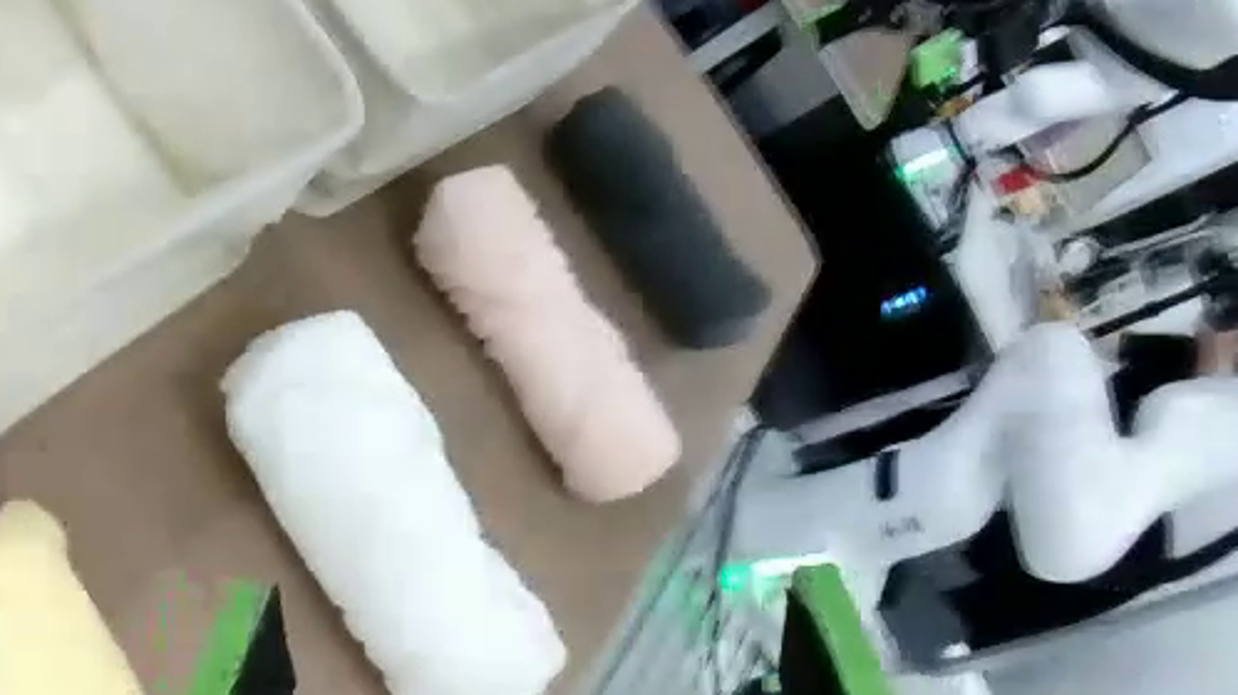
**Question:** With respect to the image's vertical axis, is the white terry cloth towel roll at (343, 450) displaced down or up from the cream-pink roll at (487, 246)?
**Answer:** down

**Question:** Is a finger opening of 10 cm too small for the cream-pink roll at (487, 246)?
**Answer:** no

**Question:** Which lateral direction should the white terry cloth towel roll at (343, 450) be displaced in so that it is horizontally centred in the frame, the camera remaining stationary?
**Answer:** right

